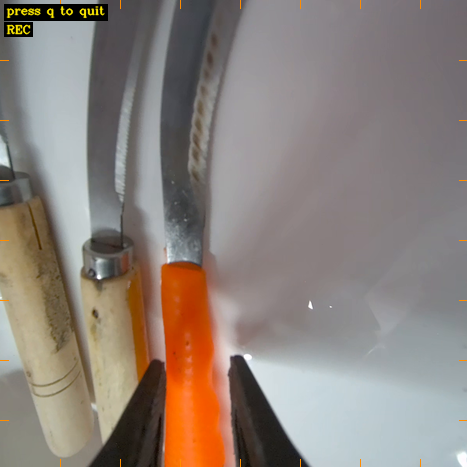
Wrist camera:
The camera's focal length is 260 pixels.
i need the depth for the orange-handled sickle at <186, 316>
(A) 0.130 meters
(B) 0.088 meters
B

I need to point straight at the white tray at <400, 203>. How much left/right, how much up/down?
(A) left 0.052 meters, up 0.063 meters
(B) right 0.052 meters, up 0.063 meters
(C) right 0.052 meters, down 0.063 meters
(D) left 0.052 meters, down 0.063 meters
B

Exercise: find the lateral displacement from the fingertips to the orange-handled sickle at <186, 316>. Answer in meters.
Left 0.005 meters

